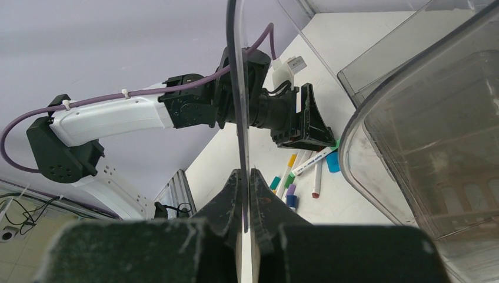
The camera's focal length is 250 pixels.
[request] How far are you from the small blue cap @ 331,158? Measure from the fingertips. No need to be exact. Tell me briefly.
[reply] roughly 36 cm
